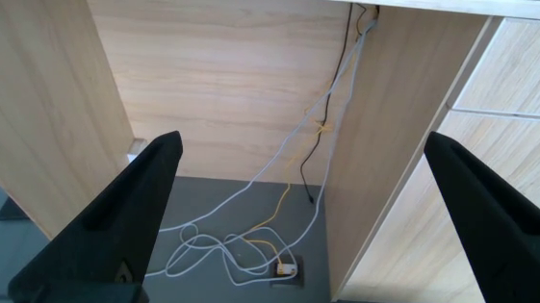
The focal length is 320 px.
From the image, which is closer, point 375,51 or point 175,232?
point 375,51

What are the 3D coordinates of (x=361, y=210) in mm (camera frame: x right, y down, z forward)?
(160, 103, 545)

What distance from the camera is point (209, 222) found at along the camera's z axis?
2.847ft

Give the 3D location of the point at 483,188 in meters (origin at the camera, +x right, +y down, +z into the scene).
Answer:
(0.065, 0.011, 0.092)

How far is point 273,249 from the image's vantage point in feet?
2.688

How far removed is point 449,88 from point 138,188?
30.5 cm

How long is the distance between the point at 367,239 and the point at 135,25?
0.578 metres

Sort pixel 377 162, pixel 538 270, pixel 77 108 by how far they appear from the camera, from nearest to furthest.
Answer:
pixel 538 270 < pixel 377 162 < pixel 77 108

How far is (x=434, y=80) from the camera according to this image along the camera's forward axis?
32.6 cm

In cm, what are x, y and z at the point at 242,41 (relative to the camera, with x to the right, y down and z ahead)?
(-5.4, -21.5, 61.9)

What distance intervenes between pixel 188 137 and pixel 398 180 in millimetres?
600

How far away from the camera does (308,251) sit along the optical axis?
0.816 m

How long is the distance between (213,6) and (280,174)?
0.493m

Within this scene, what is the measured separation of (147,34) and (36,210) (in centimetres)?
37.4

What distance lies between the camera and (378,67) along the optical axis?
0.507m

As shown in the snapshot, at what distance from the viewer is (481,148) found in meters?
0.332

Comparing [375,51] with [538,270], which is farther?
[375,51]

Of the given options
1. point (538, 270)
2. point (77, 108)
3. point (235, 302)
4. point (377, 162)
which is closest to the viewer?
point (538, 270)

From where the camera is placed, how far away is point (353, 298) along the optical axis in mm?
700

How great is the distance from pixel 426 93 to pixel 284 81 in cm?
37.6

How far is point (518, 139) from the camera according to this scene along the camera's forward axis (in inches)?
12.60

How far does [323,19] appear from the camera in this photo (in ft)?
1.868

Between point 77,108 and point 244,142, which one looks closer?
point 77,108
